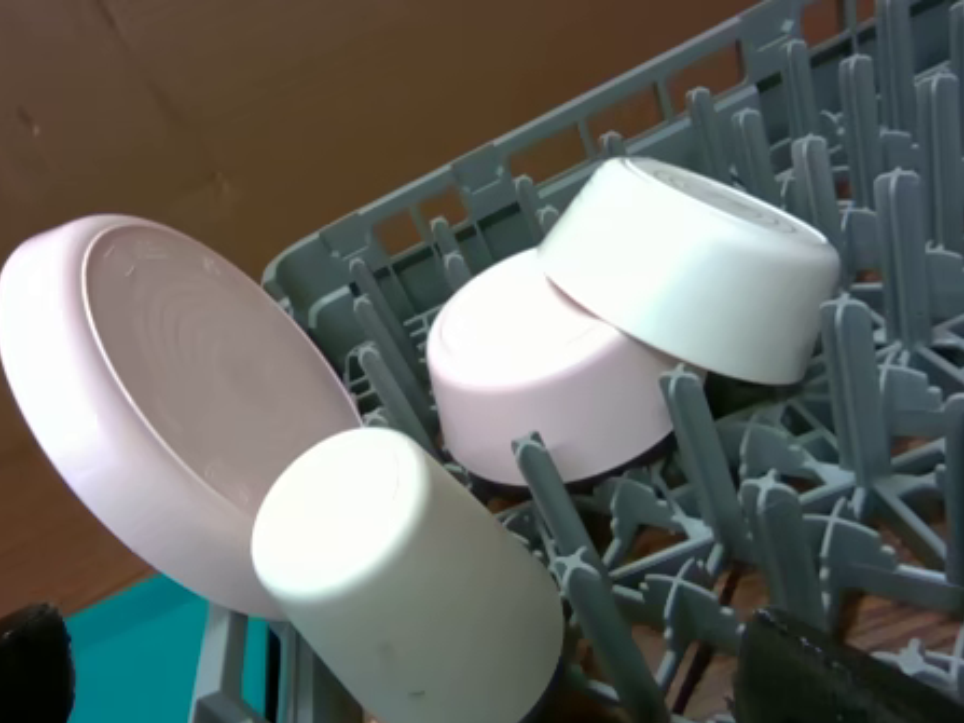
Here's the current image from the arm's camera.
> Does aligning the hand with the grey dish rack near 861,486 involve moving right?
Yes
> Could you work out how far sideways the hand must move to line up with the white cup near 415,592? Reply in plain English.
Something like 3 millimeters right.
> Please tell me the depth of the grey dish rack near 861,486 as seen from the camera. Reply in plain English.
Estimated at 247 millimeters.
> After a 120 millimeters push forward along its pointing axis, is the end effector still shy of the white cup near 415,592?
No
